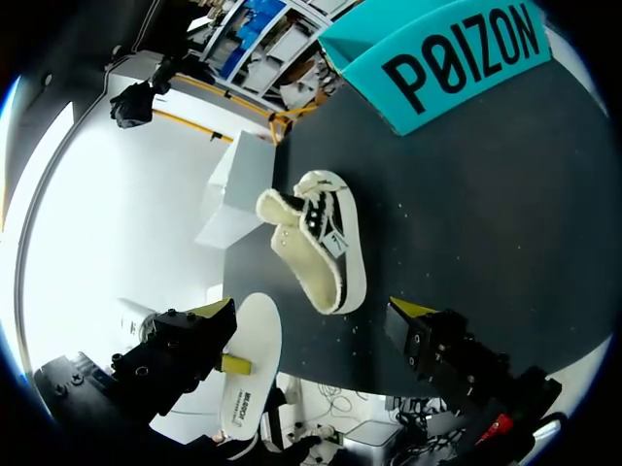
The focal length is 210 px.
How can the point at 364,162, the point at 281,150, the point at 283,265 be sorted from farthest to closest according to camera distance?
1. the point at 281,150
2. the point at 283,265
3. the point at 364,162

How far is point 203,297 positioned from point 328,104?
1.53m

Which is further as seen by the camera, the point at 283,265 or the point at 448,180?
the point at 283,265

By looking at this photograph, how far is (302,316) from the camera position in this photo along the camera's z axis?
0.37m

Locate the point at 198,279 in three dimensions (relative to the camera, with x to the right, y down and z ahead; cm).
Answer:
(-88.1, 37.6, 139.5)

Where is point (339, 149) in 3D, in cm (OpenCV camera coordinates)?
(5.7, -17.2, 40.6)

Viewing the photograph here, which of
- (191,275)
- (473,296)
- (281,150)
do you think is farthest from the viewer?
(191,275)

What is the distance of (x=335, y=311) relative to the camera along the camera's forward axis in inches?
10.37

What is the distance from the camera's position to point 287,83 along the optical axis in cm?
196.8

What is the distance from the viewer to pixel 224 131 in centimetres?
201.5

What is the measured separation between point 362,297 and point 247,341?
0.18 m

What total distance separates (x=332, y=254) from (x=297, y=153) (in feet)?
1.20

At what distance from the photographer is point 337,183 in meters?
0.34

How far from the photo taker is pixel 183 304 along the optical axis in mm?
1251

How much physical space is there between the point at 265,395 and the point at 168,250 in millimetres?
1499

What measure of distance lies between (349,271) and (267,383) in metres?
0.19

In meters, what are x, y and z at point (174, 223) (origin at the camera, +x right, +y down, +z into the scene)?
(-1.085, -0.055, 1.361)

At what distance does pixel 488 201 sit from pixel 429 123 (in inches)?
6.17

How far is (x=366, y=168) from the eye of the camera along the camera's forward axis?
0.34m

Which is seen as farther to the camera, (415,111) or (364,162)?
(364,162)

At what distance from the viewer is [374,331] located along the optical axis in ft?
0.83

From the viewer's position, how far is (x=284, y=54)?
144.9 cm

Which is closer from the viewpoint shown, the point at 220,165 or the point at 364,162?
the point at 364,162
